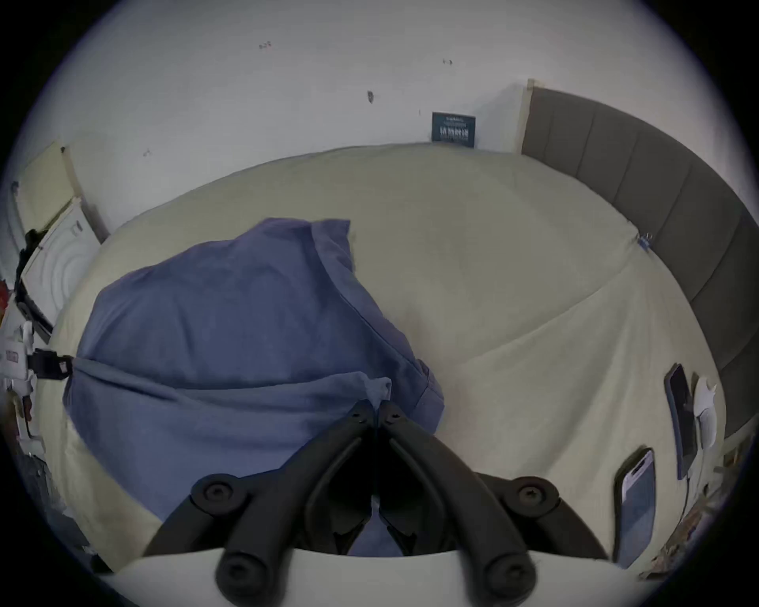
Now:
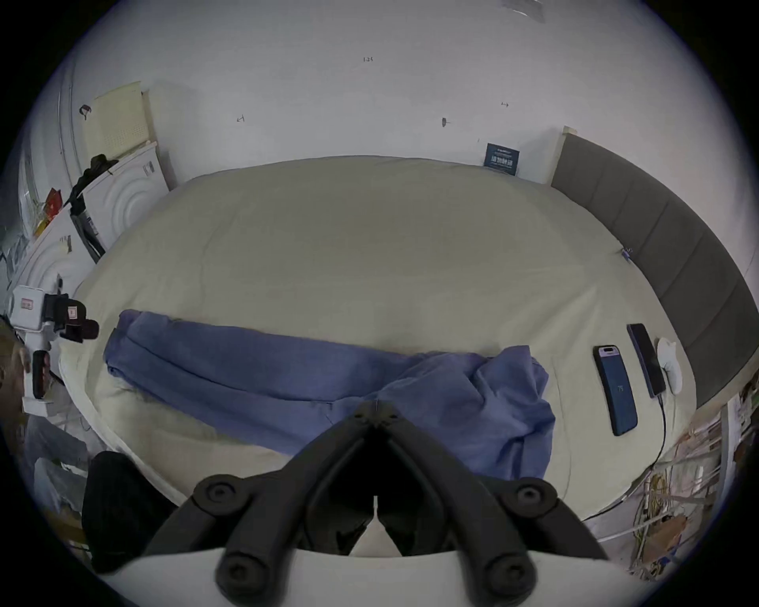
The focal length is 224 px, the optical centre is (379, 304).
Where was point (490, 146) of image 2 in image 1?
[436, 116]
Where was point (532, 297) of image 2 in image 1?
[511, 434]
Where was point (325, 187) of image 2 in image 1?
[199, 228]
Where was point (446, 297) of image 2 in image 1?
hidden
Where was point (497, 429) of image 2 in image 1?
out of view
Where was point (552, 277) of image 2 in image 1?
[558, 347]
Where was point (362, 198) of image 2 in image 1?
[227, 238]
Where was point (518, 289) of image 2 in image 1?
[478, 422]
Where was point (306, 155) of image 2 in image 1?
[217, 175]
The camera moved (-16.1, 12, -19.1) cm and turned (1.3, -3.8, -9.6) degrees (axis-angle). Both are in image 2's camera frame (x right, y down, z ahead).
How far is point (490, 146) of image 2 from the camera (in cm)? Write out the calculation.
Same point in image 1: (436, 116)
Lens distortion: too large to triangulate
Depth ≈ 80.0 cm
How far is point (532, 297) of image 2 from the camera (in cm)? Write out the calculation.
Same point in image 1: (511, 434)
Lens distortion: too large to triangulate
Depth ≈ 30.6 cm
